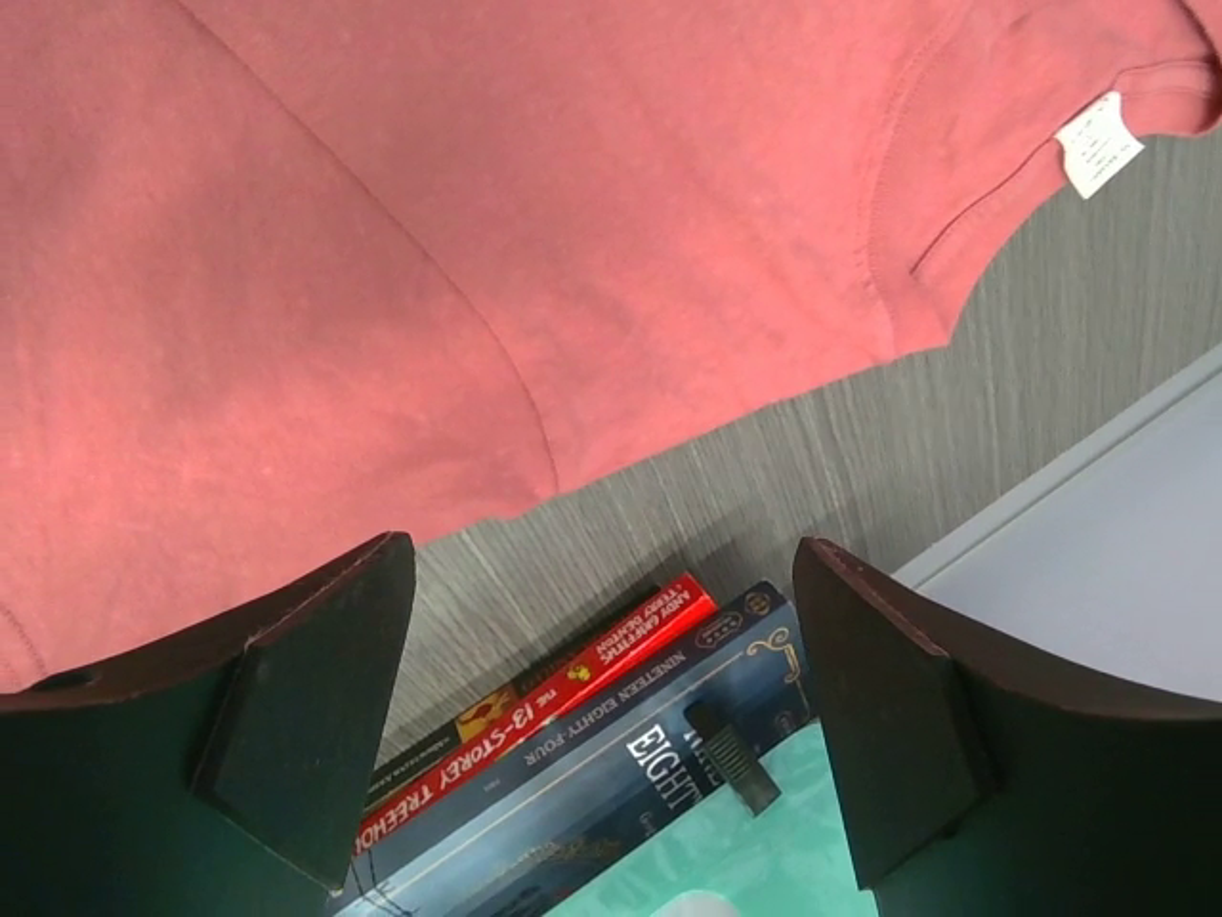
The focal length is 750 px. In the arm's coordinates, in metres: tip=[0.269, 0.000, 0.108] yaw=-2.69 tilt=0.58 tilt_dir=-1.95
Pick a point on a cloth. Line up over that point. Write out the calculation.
Cloth: pixel (363, 268)
Going straight down, the gripper lands at: (468, 383)
Offset right in the image ≈ -0.024 m
Offset up in the image ≈ 0.037 m
Image right, in the arm's axes = (cos(yaw), sin(yaw)) = (cos(-2.69), sin(-2.69)) = (-0.900, -0.436)
Image up, in the arm's axes = (-sin(yaw), cos(yaw)) = (0.436, -0.900)
Move = offset right × image right + offset up × image up = -0.024 × (-0.900, -0.436) + 0.037 × (0.436, -0.900) = (0.038, -0.023) m
New position = tip + move = (0.269, 0.000) + (0.038, -0.023) = (0.307, -0.023) m
Length of the move = √(0.038² + (-0.023)²) = 0.044 m
Lined up before the move (within 0.02 m)? 0.044 ≥ 0.02, so no
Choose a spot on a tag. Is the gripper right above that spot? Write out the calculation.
Tag: pixel (1096, 142)
Going straight down, the gripper lands at: (468, 383)
Offset right in the image ≈ 0.236 m
Offset up in the image ≈ 0.061 m
Image right, in the arm's axes = (cos(yaw), sin(yaw)) = (cos(-2.69), sin(-2.69)) = (-0.900, -0.436)
Image up, in the arm's axes = (-sin(yaw), cos(yaw)) = (0.436, -0.900)
Move = offset right × image right + offset up × image up = 0.236 × (-0.900, -0.436) + 0.061 × (0.436, -0.900) = (-0.186, -0.158) m
New position = tip + move = (0.269, 0.000) + (-0.186, -0.158) = (0.083, -0.158) m
Length of the move = √((-0.186)² + (-0.158)²) = 0.244 m
Lined up (within 0.02 m)? 0.244 ≥ 0.02, so no
